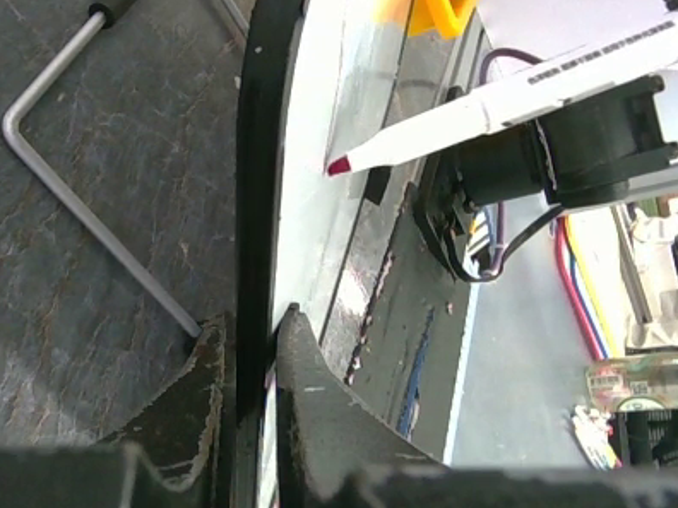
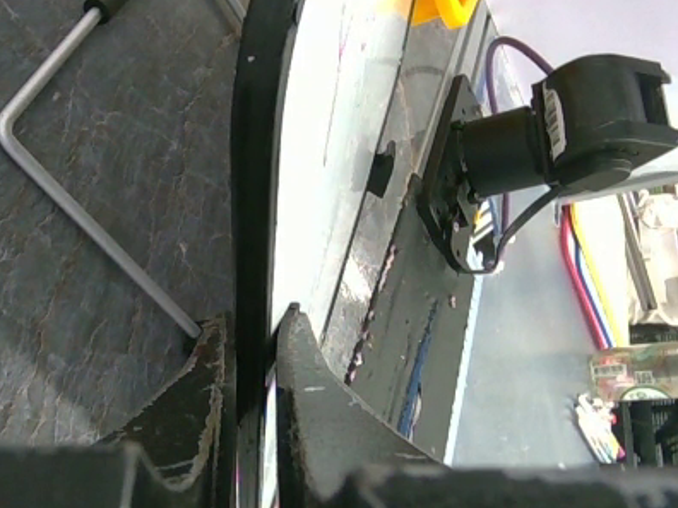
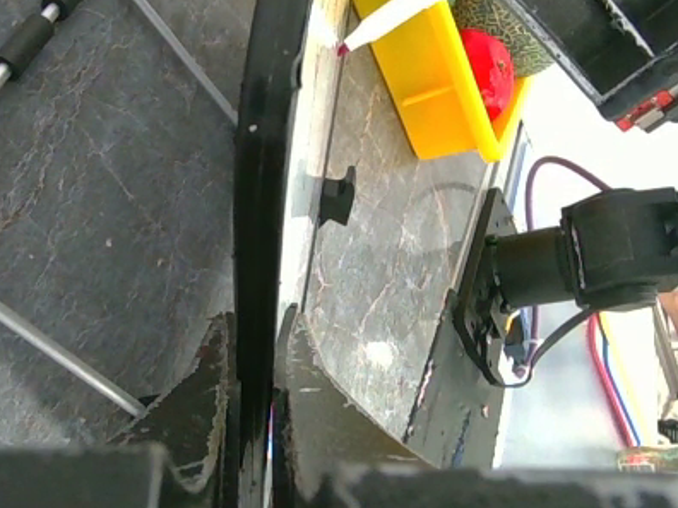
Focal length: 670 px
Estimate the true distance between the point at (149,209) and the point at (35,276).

Roughly 6.2 cm.

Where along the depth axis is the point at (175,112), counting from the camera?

Roughly 28.5 cm.

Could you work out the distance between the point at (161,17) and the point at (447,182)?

Roughly 33.1 cm.

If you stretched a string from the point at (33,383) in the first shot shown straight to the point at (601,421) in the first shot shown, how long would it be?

Roughly 81.6 cm.

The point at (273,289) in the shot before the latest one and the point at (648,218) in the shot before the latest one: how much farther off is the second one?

Roughly 139.6 cm.

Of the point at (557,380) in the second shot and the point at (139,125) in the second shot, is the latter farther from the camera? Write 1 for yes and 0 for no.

0

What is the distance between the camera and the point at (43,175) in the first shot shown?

Roughly 20.3 cm.

